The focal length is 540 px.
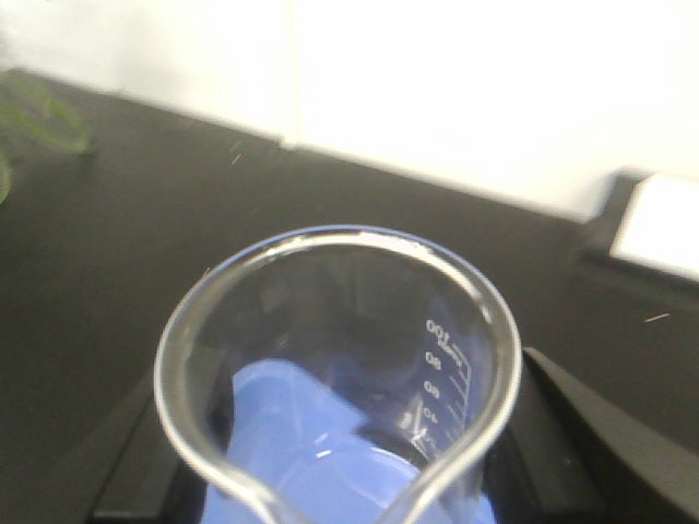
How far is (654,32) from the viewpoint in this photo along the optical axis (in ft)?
1.616

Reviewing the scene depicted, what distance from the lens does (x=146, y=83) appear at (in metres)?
0.923

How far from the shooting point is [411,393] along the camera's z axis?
120 millimetres

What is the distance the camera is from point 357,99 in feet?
2.322

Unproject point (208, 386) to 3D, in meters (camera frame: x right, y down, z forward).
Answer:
(-0.025, 0.025, 0.096)

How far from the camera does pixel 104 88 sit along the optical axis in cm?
98.9

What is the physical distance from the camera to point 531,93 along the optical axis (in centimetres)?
58.1

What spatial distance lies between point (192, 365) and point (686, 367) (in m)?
0.464

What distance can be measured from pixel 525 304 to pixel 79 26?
88.4 centimetres

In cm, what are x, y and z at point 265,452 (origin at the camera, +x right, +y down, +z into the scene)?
(-1.8, 4.4, 11.4)

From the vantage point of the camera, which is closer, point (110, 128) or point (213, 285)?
point (213, 285)

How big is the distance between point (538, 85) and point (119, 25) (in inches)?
26.81

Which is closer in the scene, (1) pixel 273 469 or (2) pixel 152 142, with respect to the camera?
(1) pixel 273 469

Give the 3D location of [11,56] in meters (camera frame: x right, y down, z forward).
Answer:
(-0.693, -0.387, 1.107)

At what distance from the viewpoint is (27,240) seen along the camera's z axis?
0.606 meters

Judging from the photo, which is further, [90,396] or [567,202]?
[567,202]

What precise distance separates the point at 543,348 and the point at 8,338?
0.465 meters

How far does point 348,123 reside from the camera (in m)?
0.735

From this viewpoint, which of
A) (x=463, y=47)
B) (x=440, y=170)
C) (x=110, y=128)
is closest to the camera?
(x=463, y=47)

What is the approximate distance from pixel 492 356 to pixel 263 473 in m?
0.054

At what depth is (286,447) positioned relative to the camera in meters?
0.118

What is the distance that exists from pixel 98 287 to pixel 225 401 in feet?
1.601

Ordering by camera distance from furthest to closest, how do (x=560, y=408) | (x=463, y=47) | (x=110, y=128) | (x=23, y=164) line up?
(x=110, y=128), (x=23, y=164), (x=463, y=47), (x=560, y=408)
